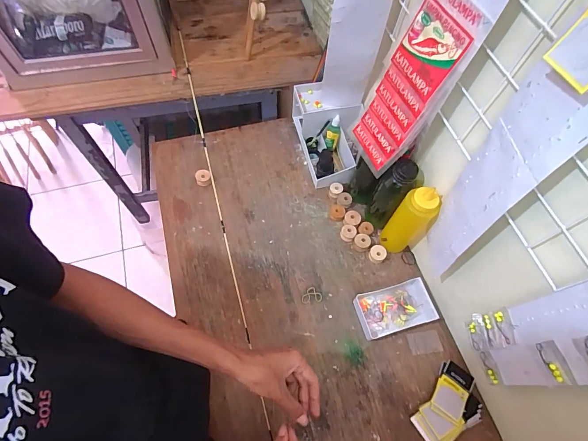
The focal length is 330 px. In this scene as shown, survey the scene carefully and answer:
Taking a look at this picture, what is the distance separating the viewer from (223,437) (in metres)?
0.55

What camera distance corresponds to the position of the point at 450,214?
0.55 m

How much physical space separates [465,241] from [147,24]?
761mm

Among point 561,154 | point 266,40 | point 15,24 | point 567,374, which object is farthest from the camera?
point 266,40

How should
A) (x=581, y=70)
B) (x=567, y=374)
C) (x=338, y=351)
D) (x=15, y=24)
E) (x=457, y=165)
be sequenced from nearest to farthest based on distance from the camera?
(x=581, y=70)
(x=567, y=374)
(x=457, y=165)
(x=338, y=351)
(x=15, y=24)

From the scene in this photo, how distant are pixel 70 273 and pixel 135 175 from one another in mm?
1281

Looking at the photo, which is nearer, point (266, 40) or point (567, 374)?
point (567, 374)

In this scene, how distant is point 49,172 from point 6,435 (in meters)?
1.72

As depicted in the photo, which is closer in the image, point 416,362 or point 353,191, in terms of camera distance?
point 416,362

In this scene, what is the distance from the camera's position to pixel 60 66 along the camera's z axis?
730 mm

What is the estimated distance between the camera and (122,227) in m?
1.41

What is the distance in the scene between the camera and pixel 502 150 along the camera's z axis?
15.86 inches

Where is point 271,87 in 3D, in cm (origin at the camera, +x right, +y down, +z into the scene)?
(-5.6, -32.7, 82.2)

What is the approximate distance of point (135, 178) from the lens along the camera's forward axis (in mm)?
1548

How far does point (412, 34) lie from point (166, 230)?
57.6 cm

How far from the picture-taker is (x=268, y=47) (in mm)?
861

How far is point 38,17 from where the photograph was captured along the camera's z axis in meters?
0.70

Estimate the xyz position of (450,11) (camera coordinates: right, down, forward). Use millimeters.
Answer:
(196, -261, 417)

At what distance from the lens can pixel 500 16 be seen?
0.37 meters

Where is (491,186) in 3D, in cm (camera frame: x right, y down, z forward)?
(25.2, -4.3, 42.6)

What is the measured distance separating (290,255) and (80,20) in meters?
0.66

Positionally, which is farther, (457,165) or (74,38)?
(74,38)

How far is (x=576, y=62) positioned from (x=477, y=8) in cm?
15.7
